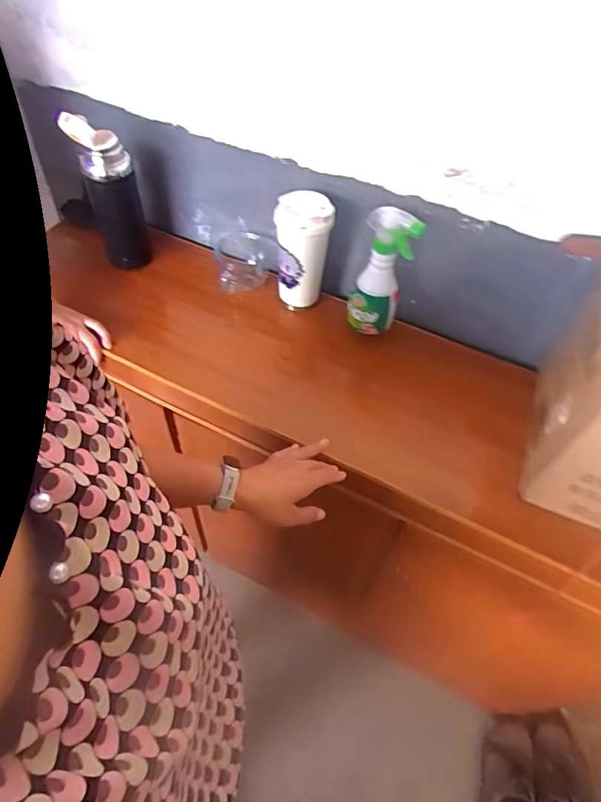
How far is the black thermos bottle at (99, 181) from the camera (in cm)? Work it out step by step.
Endpoints: (82, 116), (139, 269)
True size ~ 27.5 cm
Apparent size = sqrt((139 - 82)**2 + (269 - 116)**2) = 163 px
Focal length ~ 490 px
Distance = focal length * true size / apparent size = 490 * 27.5 / 163 = 82.7 cm
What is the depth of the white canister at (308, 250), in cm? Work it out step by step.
Endpoints: (312, 190), (289, 309)
True size ~ 19.9 cm
Apparent size = sqrt((312 - 289)**2 + (309 - 190)**2) = 121 px
Distance = focal length * true size / apparent size = 490 * 19.9 / 121 = 80.6 cm
